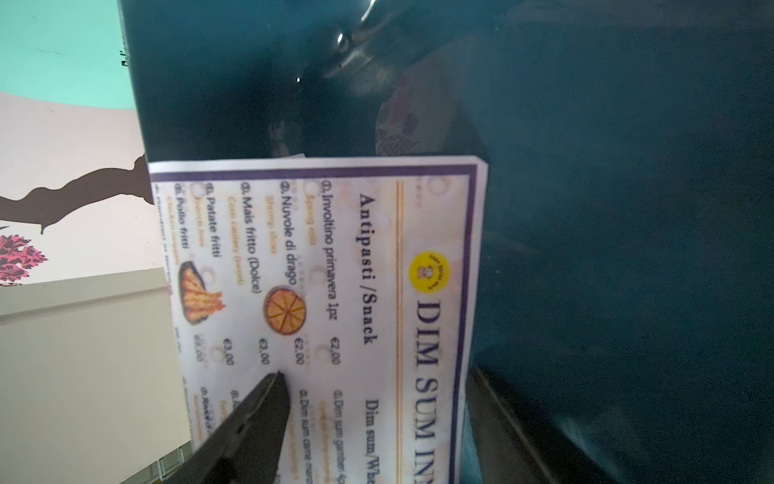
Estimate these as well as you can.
Q: Report fingertip-to-white printed paper menu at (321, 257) range. Give it in cm.
A: 4.8 cm in a straight line.
